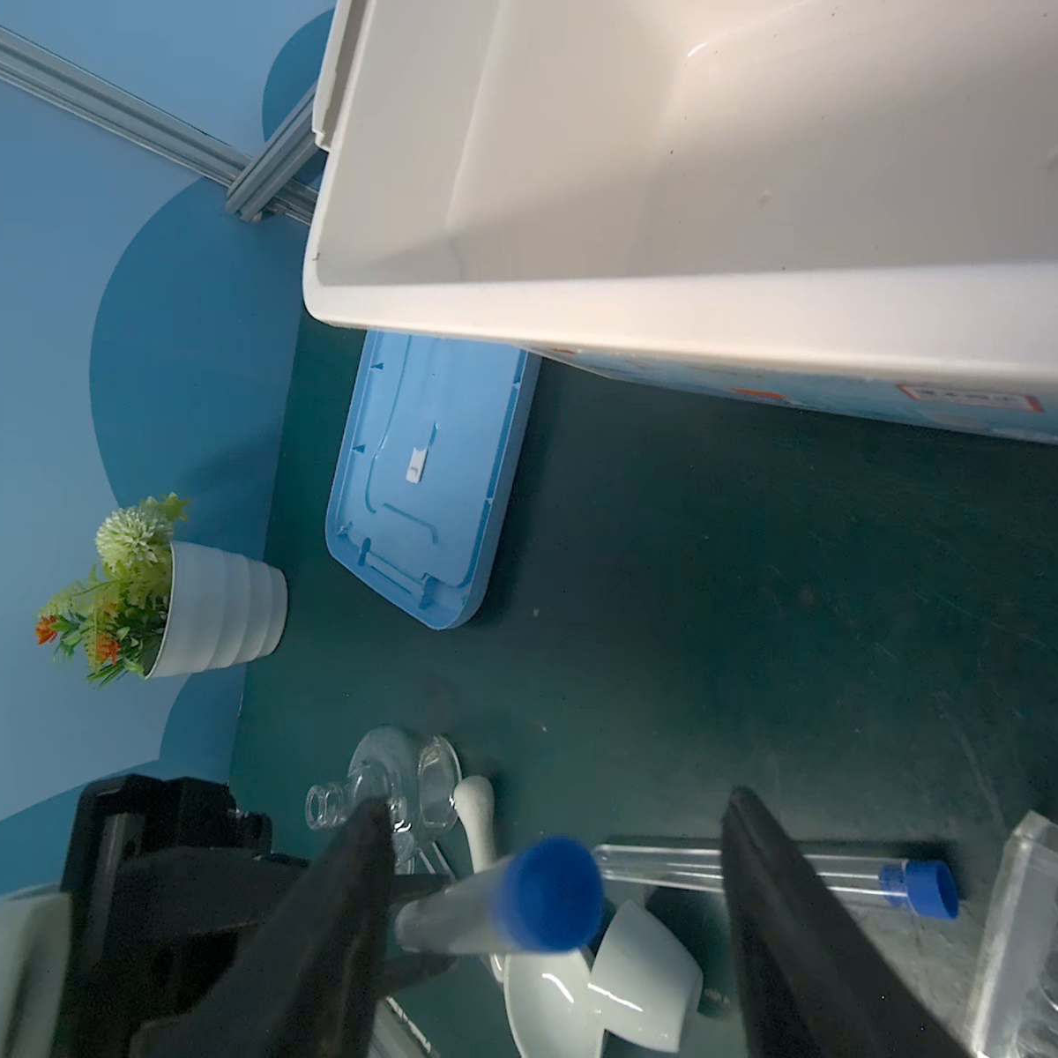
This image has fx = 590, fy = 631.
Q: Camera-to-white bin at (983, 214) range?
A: 0.223 m
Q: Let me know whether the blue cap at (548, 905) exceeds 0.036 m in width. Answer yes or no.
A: No
